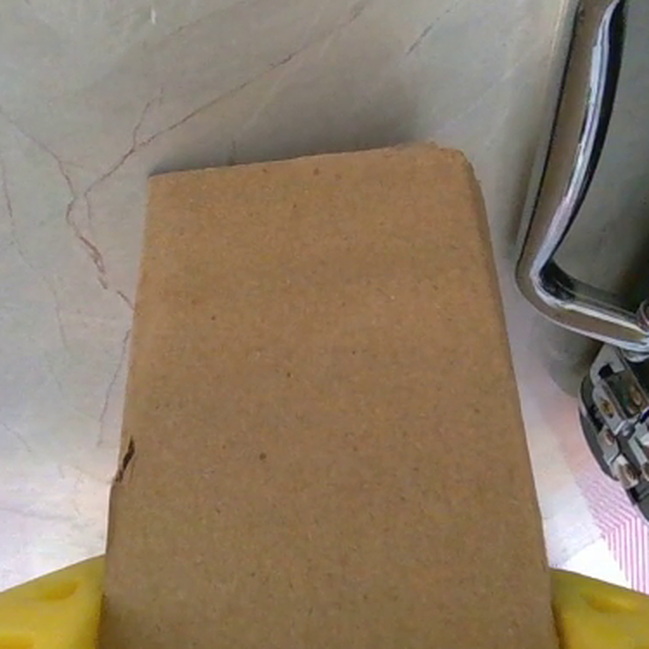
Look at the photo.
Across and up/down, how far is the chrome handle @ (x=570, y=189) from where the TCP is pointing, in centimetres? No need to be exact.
right 5 / up 4

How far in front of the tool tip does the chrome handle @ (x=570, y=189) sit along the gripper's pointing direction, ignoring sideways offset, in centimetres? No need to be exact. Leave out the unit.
6

